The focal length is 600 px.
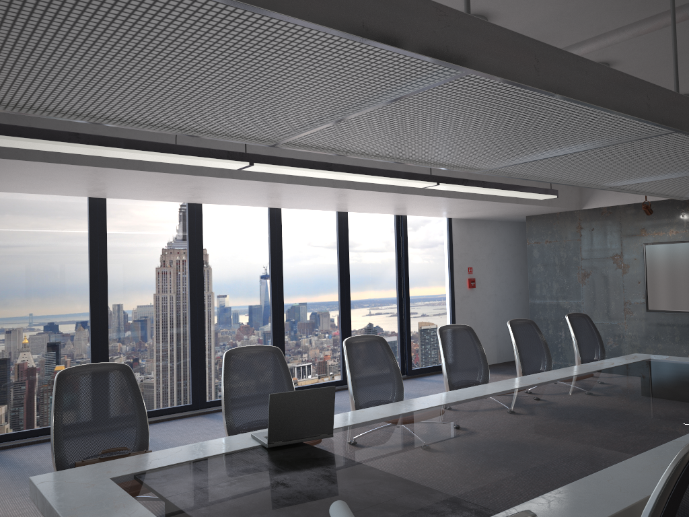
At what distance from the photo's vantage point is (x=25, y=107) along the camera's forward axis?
240cm

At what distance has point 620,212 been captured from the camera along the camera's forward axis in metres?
8.66

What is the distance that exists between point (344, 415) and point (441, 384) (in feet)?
17.7

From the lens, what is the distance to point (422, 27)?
6.28 feet

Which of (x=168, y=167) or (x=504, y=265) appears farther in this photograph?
(x=504, y=265)

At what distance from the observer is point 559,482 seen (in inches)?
94.3

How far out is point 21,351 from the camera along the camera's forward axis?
6124 mm

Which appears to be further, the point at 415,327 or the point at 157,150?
the point at 415,327

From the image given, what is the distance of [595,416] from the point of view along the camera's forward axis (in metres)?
3.47

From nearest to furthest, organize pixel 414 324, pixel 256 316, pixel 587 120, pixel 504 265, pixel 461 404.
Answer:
pixel 587 120 < pixel 461 404 < pixel 256 316 < pixel 414 324 < pixel 504 265

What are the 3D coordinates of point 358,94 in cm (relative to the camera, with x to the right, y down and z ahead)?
(5, -65, 236)

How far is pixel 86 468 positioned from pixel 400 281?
7002 mm

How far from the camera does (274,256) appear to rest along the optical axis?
801cm

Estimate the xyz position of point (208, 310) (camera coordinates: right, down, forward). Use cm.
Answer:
(-168, 65, 741)

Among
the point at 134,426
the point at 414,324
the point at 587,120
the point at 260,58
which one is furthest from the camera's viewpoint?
the point at 414,324

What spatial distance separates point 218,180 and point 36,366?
9.26 ft

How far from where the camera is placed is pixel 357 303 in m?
8.87

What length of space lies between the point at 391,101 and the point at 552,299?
7.91 meters

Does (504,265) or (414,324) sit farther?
(504,265)

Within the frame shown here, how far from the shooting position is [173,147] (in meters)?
4.07

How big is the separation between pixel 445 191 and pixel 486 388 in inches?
134

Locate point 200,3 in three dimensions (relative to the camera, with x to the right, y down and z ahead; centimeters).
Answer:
(-37, -66, 155)

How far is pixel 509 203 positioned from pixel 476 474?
6051 mm
